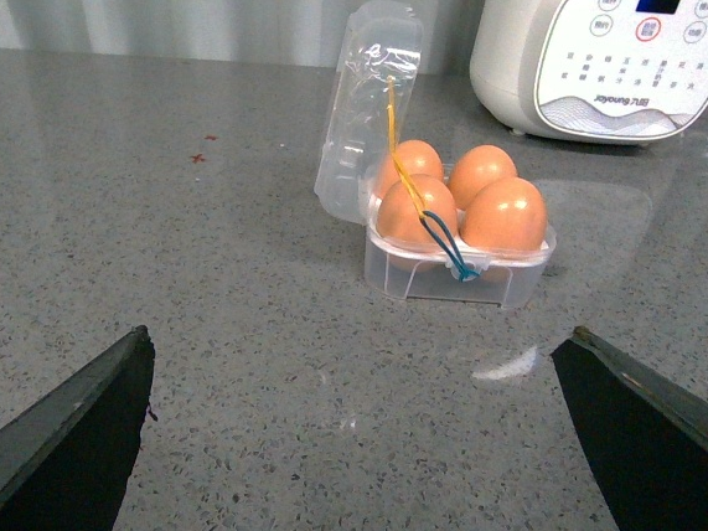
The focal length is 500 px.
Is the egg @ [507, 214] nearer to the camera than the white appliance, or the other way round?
The egg
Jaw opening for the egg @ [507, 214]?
Approximately 42 millimeters
